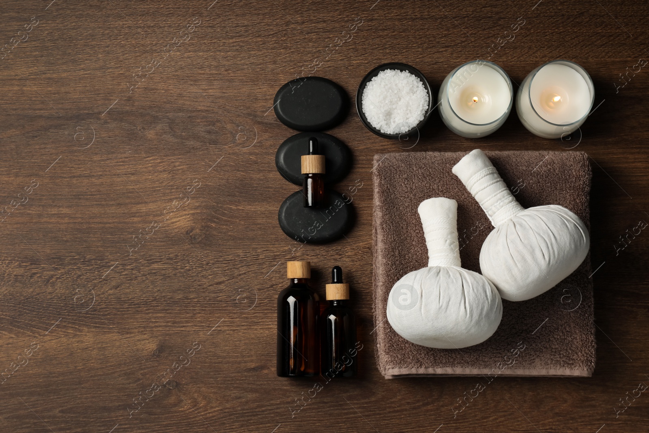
If I'm looking through this camera, how far away is the spot at pixel (75, 59)?
A. 587 mm
B. 3515 mm
C. 1066 mm
D. 1936 mm
-> A
depth of the spot at pixel (123, 249)
A. 567 mm
B. 345 mm
C. 209 mm
-> A
Pick the nearer of the glass candle holder @ (555, 98) and the white herbal massage bag @ (444, 289).
A. the glass candle holder
B. the white herbal massage bag
-> B
From the camera, how far is the lit candle in glass jar @ (476, 98)?
A. 537 mm
B. 299 mm
-> A
